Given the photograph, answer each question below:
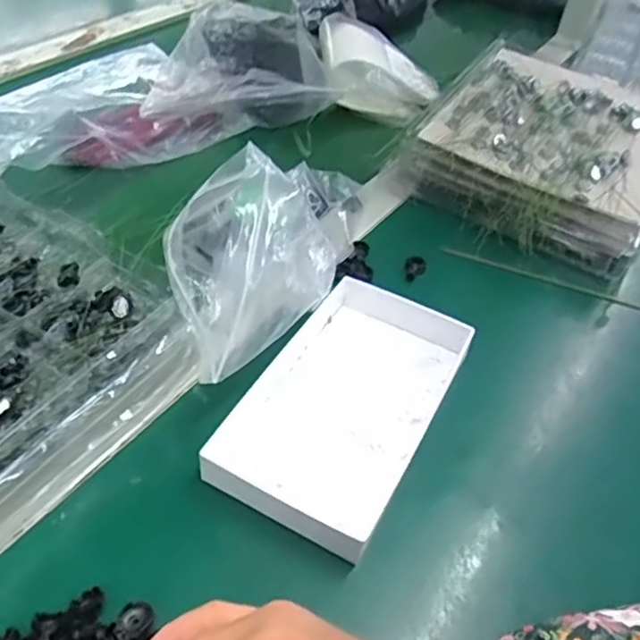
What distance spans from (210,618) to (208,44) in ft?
1.82

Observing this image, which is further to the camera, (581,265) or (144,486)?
(581,265)

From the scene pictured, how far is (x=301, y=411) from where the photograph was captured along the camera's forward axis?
0.39 metres

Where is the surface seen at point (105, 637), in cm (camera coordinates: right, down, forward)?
(-9.5, 14.1, 28.2)

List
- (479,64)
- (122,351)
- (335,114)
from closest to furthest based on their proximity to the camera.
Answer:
(122,351) → (479,64) → (335,114)

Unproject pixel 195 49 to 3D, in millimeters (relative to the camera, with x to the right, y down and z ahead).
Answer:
(-126, -274, 645)

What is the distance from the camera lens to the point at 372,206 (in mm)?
551

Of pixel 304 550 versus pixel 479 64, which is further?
pixel 479 64

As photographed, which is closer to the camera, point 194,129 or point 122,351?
point 122,351

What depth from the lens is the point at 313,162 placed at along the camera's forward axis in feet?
2.07

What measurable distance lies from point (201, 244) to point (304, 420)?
0.15m

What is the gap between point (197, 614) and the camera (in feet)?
0.81

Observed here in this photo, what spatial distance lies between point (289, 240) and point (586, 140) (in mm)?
321

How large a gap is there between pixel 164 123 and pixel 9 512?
0.41 metres

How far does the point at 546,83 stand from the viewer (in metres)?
0.58

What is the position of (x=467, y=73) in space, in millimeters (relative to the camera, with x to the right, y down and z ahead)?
(146, -243, 628)

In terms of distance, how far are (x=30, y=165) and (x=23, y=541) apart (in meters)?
0.36

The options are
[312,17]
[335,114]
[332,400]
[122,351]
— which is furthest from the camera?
[312,17]

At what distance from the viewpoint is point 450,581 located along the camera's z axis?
12.88 inches

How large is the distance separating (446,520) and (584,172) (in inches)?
12.54

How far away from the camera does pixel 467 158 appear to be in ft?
1.74

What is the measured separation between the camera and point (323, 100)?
0.61 metres

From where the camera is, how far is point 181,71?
2.105 feet
